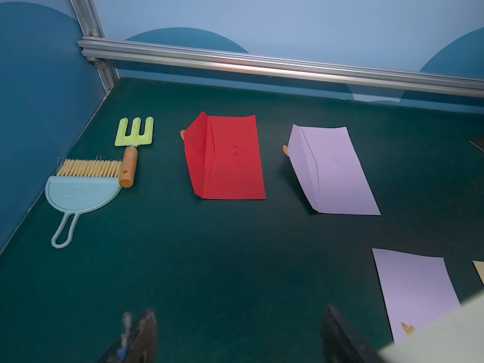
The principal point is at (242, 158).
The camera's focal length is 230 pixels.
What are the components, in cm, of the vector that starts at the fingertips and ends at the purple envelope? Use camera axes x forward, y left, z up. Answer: (23.1, -24.7, -9.1)
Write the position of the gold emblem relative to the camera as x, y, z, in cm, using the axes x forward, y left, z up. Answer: (29.5, -21.7, -17.8)
